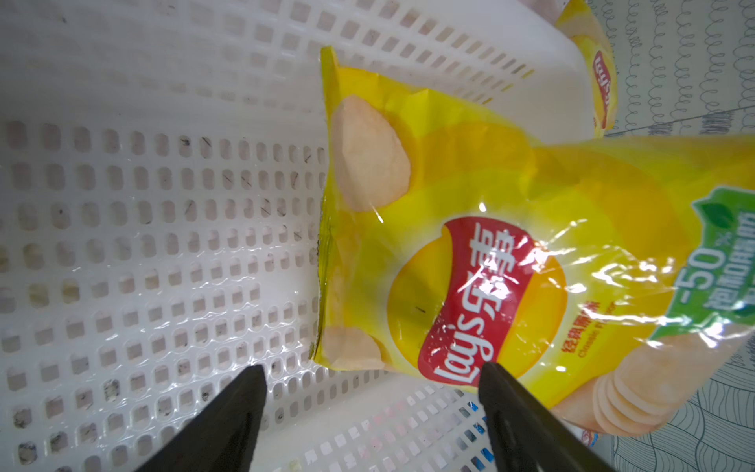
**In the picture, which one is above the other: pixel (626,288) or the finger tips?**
Pixel (626,288) appears above the finger tips in the picture.

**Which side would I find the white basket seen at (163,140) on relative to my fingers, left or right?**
From what I can see, left.

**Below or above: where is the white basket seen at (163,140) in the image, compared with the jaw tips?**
The white basket seen at (163,140) appears above the jaw tips in the image.

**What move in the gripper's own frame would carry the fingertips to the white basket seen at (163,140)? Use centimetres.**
The gripper should go 10.6 centimetres left, 6.6 centimetres up and 7.6 centimetres forward.

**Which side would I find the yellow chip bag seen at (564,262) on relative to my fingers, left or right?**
From what I can see, right.

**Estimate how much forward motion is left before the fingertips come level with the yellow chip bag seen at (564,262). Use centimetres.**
Approximately 1.5 centimetres.

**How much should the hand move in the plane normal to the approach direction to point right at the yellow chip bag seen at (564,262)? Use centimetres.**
Move 6.7 centimetres right and 3.7 centimetres up.

